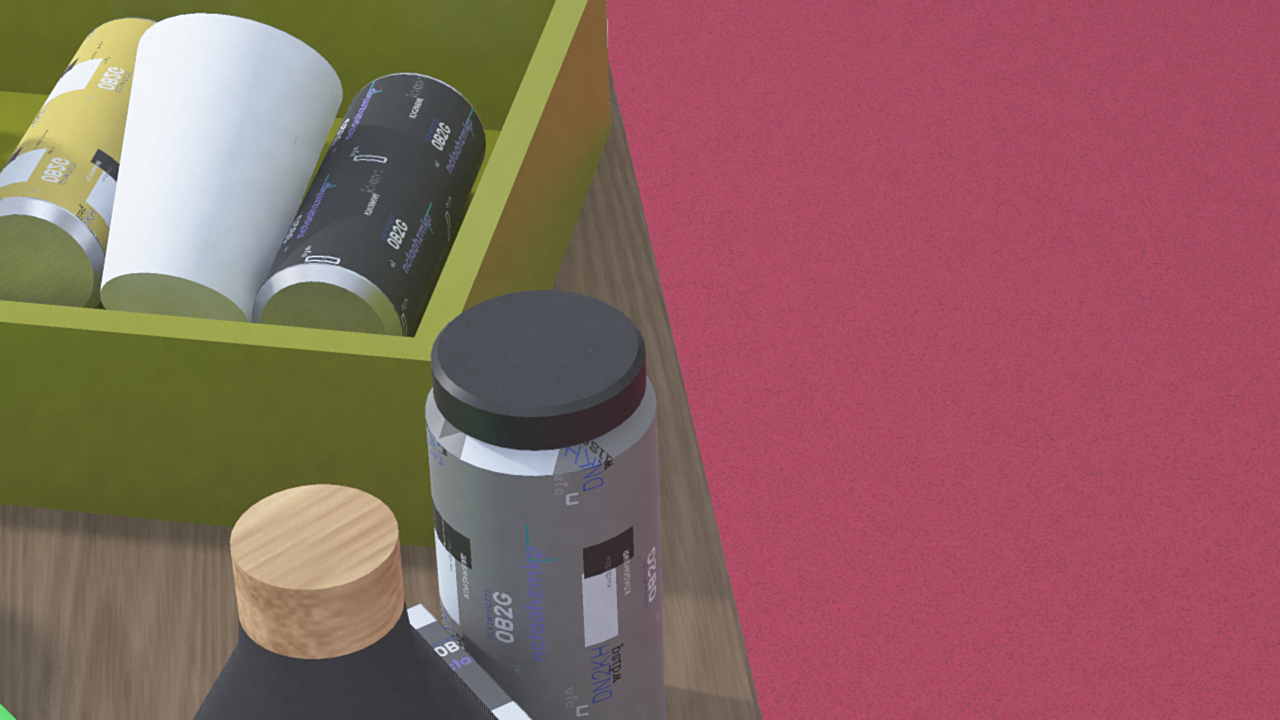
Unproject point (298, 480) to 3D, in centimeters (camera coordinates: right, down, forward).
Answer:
(-11.0, 3.9, 108.8)

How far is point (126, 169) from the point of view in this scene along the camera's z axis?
45.42 inches

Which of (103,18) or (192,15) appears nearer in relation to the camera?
(192,15)

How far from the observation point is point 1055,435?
230.7 centimetres

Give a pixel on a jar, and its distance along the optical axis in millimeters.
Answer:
(550, 503), 924 millimeters

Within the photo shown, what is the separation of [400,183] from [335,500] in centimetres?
57.2

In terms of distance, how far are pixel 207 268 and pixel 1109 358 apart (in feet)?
4.388

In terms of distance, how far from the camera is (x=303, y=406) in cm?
107.0

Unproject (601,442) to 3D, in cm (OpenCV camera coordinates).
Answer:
(-1.1, 2.3, 92.4)

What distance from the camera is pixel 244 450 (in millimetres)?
1085

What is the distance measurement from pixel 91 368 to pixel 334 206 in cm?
12.1

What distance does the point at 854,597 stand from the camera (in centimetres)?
217.3

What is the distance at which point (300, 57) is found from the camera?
1.165m

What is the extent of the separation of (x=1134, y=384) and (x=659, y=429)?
125.6 cm

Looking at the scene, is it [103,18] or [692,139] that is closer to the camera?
[103,18]

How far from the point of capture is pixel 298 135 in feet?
3.813

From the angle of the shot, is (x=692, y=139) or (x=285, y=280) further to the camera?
(x=692, y=139)

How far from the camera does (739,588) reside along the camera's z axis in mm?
2183
